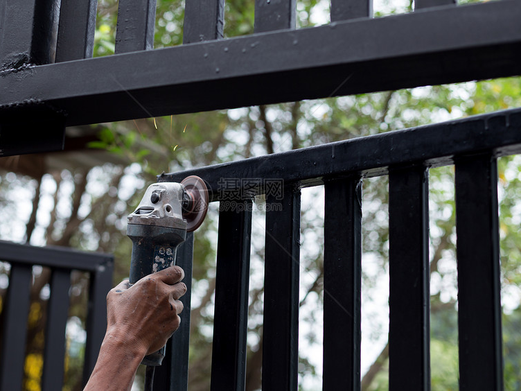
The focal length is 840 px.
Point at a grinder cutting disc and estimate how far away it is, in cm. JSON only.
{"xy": [195, 202], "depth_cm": 113.2}
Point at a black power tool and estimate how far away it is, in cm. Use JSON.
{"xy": [164, 229], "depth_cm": 107.8}
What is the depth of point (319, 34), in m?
0.873
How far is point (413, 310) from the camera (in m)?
0.955
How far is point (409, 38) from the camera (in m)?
0.837
